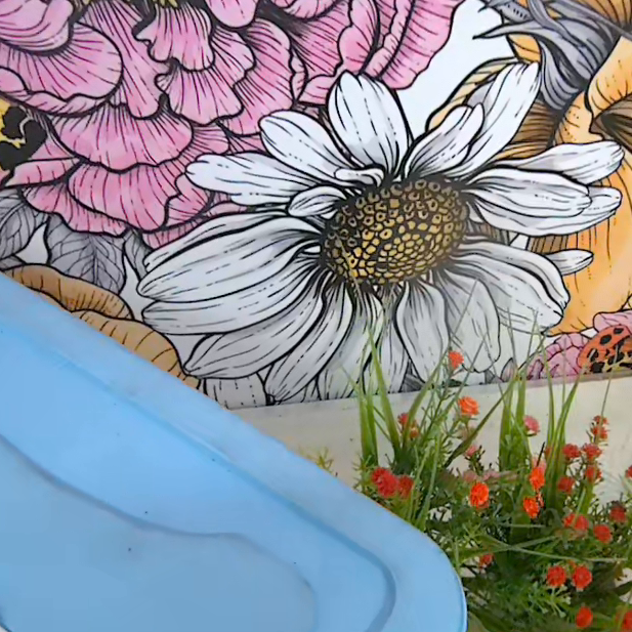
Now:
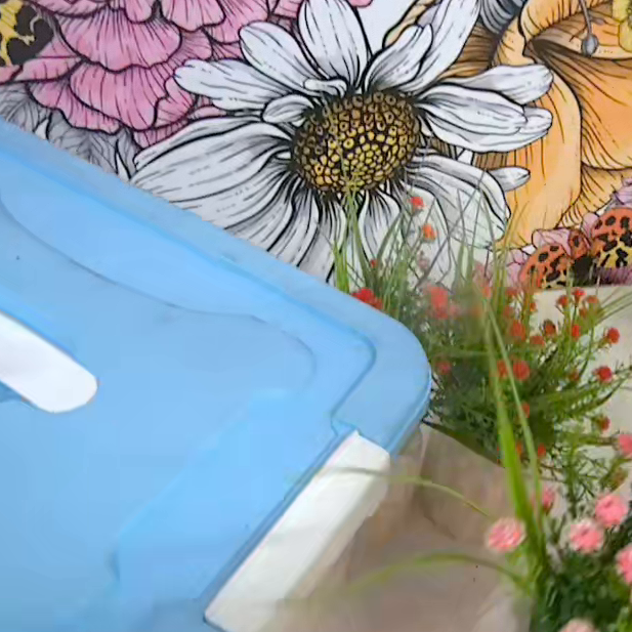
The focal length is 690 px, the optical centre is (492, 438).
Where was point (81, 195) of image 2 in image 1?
[52, 360]
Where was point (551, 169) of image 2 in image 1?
[618, 250]
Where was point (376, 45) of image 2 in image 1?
[418, 129]
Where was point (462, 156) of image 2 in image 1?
[516, 241]
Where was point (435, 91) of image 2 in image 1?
[486, 175]
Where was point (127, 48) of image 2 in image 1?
[131, 146]
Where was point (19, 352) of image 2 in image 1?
out of view
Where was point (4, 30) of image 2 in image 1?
out of view
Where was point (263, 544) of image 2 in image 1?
out of view
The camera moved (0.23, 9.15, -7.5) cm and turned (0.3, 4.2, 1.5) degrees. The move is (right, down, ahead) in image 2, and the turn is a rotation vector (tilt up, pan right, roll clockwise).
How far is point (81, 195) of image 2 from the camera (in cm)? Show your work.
Same point in image 1: (52, 360)
Lens distortion: small, but non-square pixels can throw off triangulation
Estimated depth ≈ 35.1 cm
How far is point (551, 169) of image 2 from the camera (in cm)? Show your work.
Same point in image 1: (618, 250)
Lens distortion: small, but non-square pixels can throw off triangulation
Estimated depth ≈ 63.9 cm
